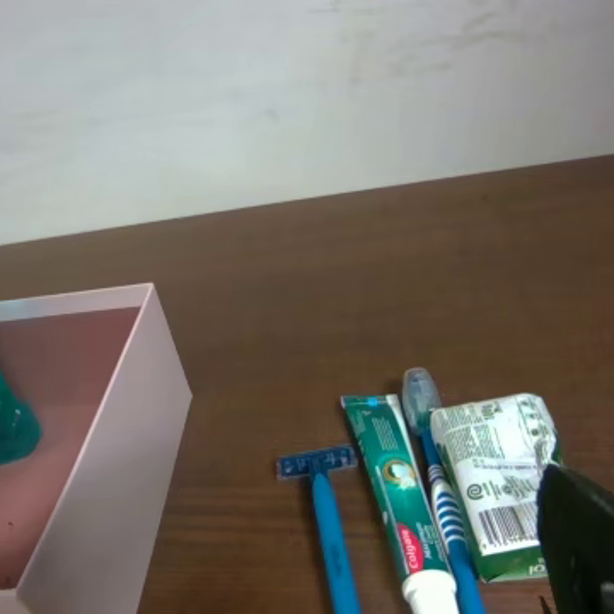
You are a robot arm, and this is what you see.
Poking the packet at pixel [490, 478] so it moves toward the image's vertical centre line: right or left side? Right.
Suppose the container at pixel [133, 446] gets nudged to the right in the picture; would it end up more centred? Yes.
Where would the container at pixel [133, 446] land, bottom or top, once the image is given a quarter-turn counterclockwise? Bottom.
